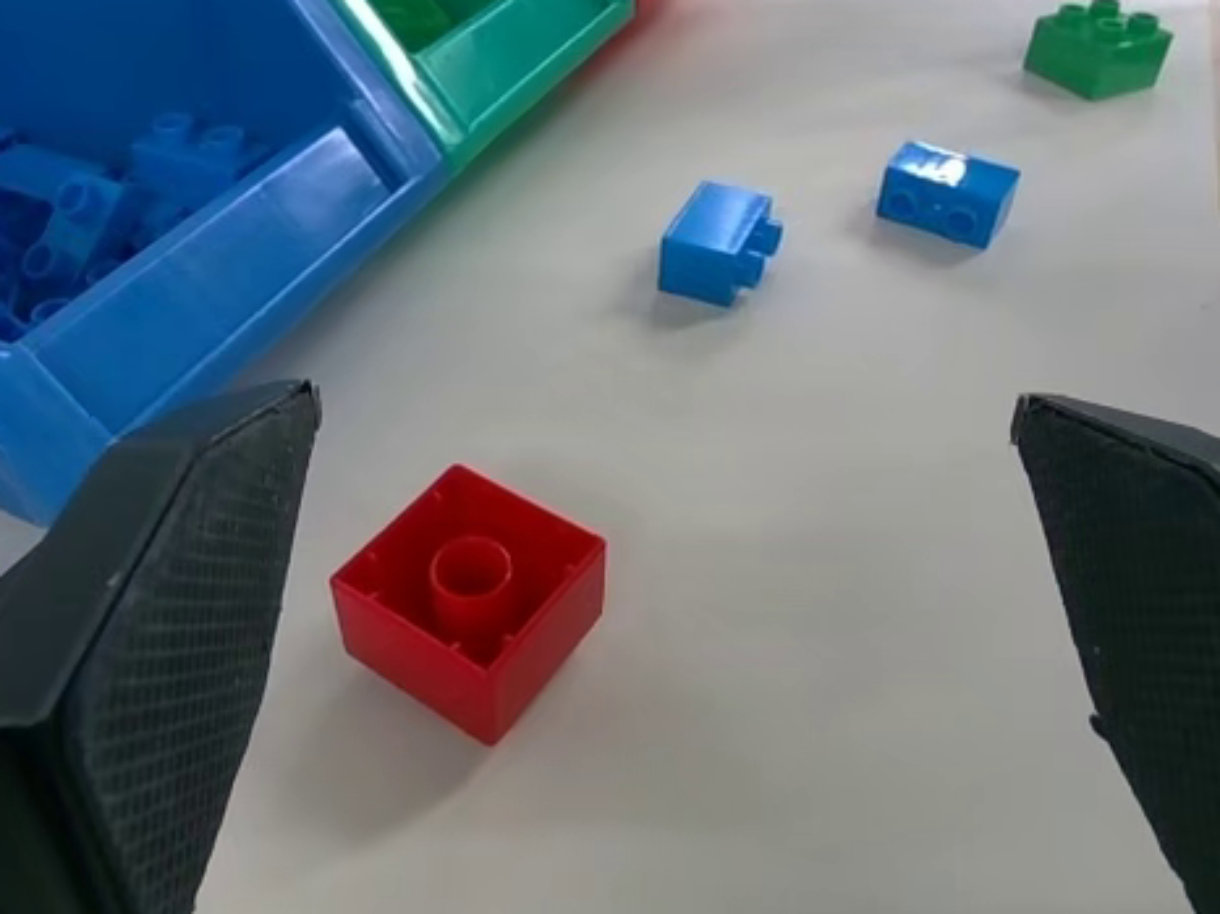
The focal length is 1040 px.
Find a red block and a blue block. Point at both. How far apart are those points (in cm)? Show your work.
Red block: pixel (469, 601), depth ≈ 15.8 cm
Blue block: pixel (718, 247), depth ≈ 24.8 cm
Difference in the image plane ≈ 8.0 cm
Depth difference = 24.8 - 15.8 = 9.0 cm
Straight-line distance = √(difference in the image plane² + depth difference²) = √(8.0² + 9.0²) = 12.0 cm
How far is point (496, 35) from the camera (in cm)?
27.8
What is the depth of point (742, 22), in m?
0.39
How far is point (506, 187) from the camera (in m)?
0.30
